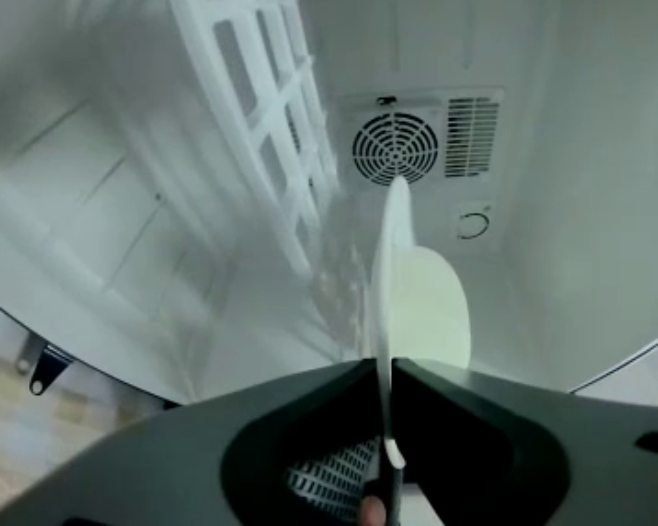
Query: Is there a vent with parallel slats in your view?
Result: Yes, there is a vent with parallel slats on the pale surface ahead.
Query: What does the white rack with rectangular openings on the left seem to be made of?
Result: White plastic or coated metal
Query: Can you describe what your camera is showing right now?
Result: I see the inside of a pale, box-like space, possibly a fridge or freezer, with vents on the far wall, a white rack on the left, and a thin off-white object held in my gripper.
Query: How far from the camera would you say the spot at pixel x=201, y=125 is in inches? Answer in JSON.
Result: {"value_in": 9.5}
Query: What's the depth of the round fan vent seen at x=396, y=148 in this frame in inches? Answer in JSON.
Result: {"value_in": 8.8}
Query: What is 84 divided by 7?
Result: 84 divided by 7 is 12.
